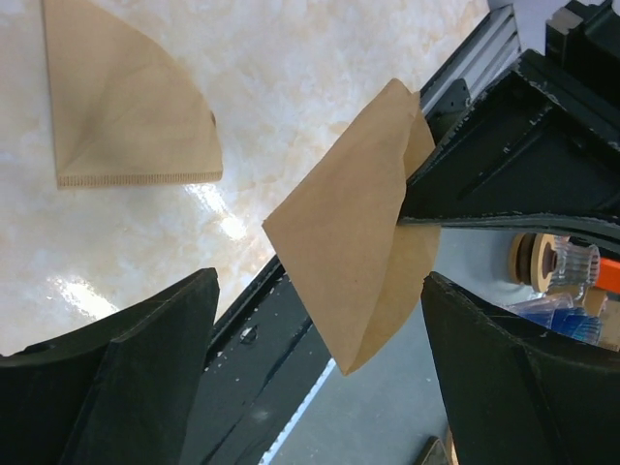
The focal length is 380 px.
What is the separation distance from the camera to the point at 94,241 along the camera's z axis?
0.250 m

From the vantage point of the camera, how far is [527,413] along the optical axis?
73 mm

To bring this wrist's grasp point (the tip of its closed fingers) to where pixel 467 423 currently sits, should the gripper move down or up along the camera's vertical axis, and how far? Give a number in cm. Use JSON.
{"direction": "down", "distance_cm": 3.3}

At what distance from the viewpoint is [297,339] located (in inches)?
14.69

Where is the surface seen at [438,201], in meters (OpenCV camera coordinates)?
(0.054, -0.014, 0.166)

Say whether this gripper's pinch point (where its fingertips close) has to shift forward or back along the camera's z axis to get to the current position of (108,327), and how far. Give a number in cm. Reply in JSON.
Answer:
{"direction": "back", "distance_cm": 6.1}

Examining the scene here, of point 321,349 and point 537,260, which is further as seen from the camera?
point 537,260

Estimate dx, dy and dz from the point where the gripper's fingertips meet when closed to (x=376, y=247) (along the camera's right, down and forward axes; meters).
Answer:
(0.025, -0.013, 0.008)

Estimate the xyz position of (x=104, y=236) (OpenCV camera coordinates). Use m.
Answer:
(-0.142, 0.003, 0.254)

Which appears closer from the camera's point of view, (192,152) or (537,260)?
(192,152)

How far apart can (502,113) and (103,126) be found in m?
0.233

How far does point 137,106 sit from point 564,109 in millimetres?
246

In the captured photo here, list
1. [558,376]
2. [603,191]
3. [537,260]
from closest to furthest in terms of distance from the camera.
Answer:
[558,376] < [603,191] < [537,260]

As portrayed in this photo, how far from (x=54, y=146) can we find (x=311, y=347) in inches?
10.84

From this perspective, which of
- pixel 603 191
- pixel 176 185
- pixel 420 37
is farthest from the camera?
pixel 420 37

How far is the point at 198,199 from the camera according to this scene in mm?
295

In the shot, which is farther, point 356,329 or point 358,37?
point 358,37

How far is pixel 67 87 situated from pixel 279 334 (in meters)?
0.255

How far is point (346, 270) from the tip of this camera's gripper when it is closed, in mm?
16

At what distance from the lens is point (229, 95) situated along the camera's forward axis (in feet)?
0.997

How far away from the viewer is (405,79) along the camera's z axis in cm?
45.2

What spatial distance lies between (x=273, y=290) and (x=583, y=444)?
30.1 centimetres

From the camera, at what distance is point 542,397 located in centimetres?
6.8

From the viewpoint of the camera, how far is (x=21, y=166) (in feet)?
0.722

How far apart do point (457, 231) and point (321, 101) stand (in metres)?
0.307

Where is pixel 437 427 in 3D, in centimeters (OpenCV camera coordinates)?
(18.6, 29.5, 57.0)

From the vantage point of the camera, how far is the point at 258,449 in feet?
1.145
